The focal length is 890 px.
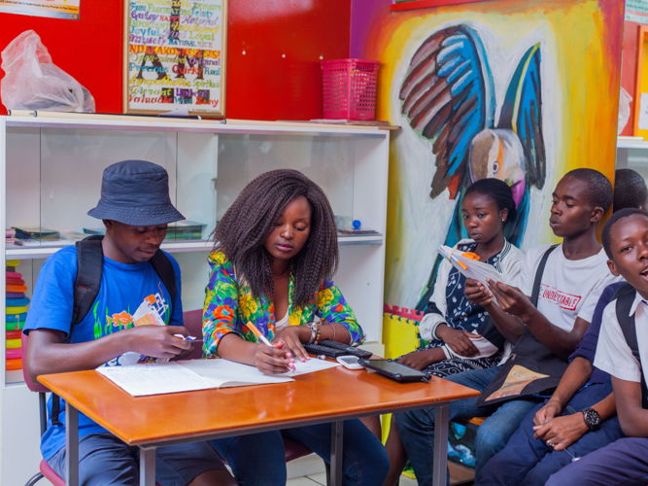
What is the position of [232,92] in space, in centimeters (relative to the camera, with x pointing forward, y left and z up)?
(465, 48, 79)

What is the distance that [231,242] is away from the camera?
3011 mm

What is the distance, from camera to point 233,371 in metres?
2.64

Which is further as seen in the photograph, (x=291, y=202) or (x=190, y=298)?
(x=190, y=298)

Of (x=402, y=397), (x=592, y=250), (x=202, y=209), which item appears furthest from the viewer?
(x=202, y=209)

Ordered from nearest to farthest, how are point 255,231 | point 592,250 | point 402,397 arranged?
point 402,397 < point 255,231 < point 592,250

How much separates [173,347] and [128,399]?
292 mm

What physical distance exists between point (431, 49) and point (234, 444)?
2.54 m

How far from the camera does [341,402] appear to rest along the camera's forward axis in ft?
7.82

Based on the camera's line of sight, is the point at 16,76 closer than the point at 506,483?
No

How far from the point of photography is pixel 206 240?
168 inches

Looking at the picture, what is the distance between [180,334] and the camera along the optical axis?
2593 mm

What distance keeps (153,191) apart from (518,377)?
5.38ft

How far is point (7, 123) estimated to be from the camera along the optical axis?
356 cm

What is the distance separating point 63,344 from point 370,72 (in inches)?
104

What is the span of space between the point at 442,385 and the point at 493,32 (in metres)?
2.21

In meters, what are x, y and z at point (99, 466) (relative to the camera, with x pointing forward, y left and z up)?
(2.55, 0.65, -0.64)

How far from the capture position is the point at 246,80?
15.4 ft

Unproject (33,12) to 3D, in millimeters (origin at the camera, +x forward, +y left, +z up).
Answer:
(3974, 1302, 1035)

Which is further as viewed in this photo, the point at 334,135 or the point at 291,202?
the point at 334,135

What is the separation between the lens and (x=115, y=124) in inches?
150

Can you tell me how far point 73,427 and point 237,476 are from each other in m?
0.63

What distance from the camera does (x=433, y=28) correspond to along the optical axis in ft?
14.9
